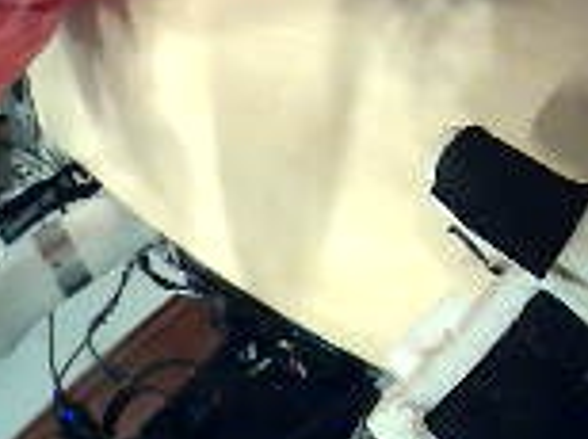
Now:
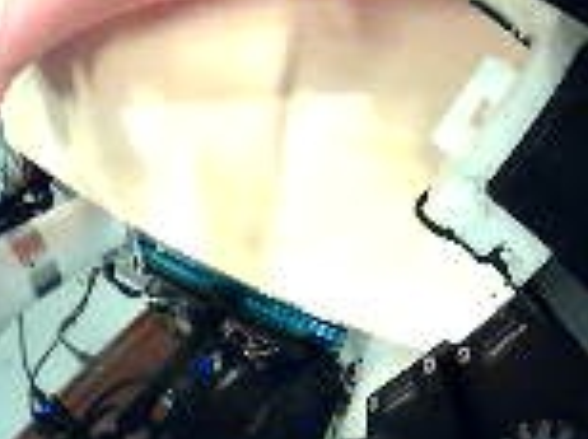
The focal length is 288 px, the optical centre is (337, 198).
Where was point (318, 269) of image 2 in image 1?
[359, 318]
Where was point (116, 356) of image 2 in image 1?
[151, 335]
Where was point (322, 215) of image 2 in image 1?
[369, 267]
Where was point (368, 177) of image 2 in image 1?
[433, 234]
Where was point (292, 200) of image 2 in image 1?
[332, 244]
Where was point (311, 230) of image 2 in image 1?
[353, 280]
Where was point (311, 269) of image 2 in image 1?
[350, 317]
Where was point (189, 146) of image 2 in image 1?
[211, 165]
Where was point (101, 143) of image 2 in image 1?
[123, 147]
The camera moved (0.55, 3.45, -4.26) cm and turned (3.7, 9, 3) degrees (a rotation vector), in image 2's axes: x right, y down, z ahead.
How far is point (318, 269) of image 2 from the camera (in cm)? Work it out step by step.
In image 1: (359, 318)
Lens distortion: too large to triangulate
Estimated depth: about 21.2 cm
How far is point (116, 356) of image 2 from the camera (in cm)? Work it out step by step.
In image 1: (151, 335)
Lens distortion: too large to triangulate
Estimated depth: about 116.6 cm
